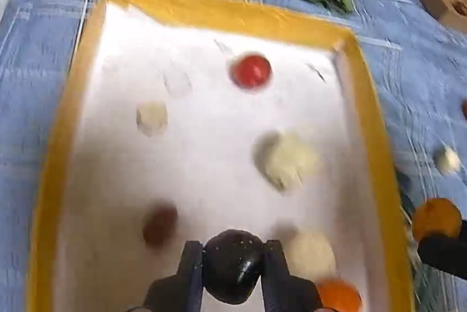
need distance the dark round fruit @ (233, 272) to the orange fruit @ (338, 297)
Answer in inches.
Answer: Approximately 4.8 in.
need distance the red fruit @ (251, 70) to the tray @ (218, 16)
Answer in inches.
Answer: Approximately 2.5 in.
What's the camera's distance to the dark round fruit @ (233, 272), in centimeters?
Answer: The depth is 10.6 cm.
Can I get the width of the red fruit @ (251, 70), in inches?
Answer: I'd say 1.3 in.
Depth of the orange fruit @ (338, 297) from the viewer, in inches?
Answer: About 7.7 in.
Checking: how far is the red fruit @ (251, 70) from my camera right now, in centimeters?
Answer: Roughly 25.9 cm.
